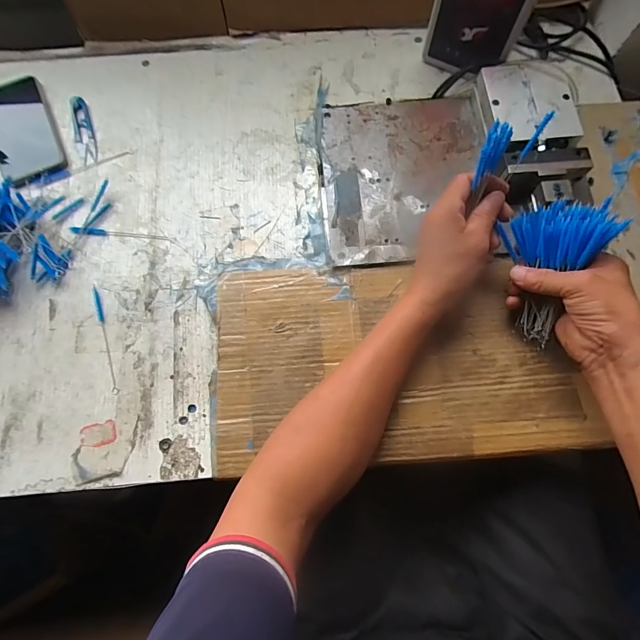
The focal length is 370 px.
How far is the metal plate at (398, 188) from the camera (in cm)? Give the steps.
Edges: (402, 101), (402, 262)
Actual size across the line of sight ≈ 19.7 cm
Apparent size = 262 - 101 = 161 px
Distance from the camera = focal length × actual size / apparent size = 370 × 19.7 / 161 = 45.3 cm
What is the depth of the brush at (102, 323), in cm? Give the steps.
Edges: (94, 286), (116, 394)
Actual size across the line of sight ≈ 12.2 cm
Apparent size = √((116 - 94)² + (394 - 286)²) = 110 px
Distance from the camera = focal length × actual size / apparent size = 370 × 12.2 / 110 = 41.0 cm
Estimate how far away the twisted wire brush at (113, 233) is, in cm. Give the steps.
Edges: (69, 230), (172, 239)
Actual size across the line of sight ≈ 12.5 cm
Apparent size = √((172 - 69)² + (239 - 230)²) = 103 px
Distance from the camera = focal length × actual size / apparent size = 370 × 12.5 / 103 = 44.9 cm
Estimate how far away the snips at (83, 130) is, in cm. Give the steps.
Edges: (76, 96), (87, 165)
Actual size across the line of sight ≈ 9.2 cm
Apparent size = √((87 - 76)² + (165 - 96)²) = 70 px
Distance from the camera = focal length × actual size / apparent size = 370 × 9.2 / 70 = 48.6 cm
